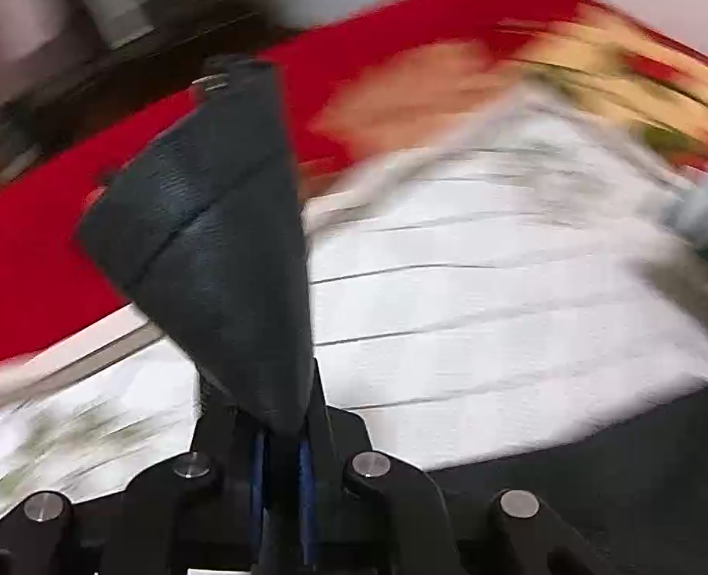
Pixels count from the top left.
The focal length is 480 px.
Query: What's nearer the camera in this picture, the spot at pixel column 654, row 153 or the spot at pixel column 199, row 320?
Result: the spot at pixel column 199, row 320
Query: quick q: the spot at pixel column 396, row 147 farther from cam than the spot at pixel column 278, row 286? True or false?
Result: true
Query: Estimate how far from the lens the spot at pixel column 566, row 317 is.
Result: 41.9 centimeters
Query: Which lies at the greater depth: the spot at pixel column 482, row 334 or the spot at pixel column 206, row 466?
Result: the spot at pixel column 482, row 334
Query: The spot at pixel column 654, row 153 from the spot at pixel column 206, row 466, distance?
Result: 75.4 centimeters
